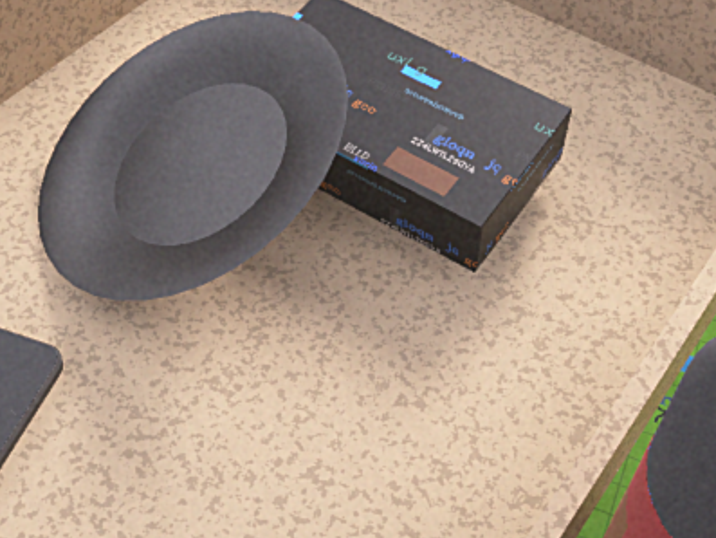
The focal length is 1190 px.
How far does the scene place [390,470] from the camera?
52.9 cm

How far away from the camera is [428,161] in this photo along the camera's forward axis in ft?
1.976

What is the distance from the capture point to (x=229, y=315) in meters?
0.580

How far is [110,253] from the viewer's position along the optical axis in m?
0.583

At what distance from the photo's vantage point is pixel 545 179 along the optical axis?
2.175 ft

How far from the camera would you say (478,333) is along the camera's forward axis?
58.6 centimetres

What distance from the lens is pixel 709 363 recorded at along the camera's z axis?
335mm

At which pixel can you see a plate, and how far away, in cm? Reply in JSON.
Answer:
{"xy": [192, 156], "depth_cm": 60.6}

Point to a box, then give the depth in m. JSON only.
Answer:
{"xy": [433, 136], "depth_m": 0.612}

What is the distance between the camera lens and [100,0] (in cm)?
70.0
